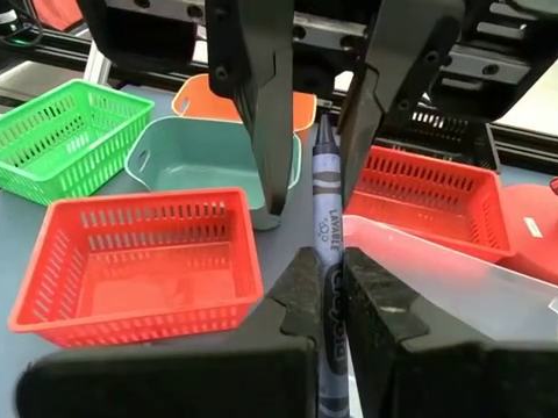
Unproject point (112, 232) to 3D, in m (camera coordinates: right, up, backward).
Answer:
(-0.142, -0.020, -0.326)

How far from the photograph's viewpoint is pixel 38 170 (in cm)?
40.5

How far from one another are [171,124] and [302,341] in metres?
0.372

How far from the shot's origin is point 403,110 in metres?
0.154

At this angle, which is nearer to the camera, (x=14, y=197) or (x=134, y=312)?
(x=134, y=312)

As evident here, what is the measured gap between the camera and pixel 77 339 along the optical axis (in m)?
0.254

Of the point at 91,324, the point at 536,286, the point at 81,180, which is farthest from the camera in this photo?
the point at 81,180

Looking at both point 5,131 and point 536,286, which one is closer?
point 536,286

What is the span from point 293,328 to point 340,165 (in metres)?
0.060

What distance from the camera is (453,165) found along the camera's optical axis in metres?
0.373

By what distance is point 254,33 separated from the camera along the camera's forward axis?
122mm

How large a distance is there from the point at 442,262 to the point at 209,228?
0.200m

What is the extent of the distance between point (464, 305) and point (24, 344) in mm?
339

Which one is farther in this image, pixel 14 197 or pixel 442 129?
pixel 442 129

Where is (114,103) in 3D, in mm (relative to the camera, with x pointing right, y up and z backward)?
(-186, 119, -433)

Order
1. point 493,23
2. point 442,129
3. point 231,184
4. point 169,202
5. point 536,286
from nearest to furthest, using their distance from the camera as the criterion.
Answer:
1. point 493,23
2. point 536,286
3. point 169,202
4. point 231,184
5. point 442,129

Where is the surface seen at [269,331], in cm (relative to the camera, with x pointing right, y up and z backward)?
(-0.2, -2.0, -6.2)

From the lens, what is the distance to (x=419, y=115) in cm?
47.4

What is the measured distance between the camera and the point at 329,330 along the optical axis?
4.00 inches

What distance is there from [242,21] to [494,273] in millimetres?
258

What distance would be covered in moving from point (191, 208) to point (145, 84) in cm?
31.0

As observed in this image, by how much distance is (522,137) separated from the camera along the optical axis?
0.497m

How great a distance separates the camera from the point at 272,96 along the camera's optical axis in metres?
0.119
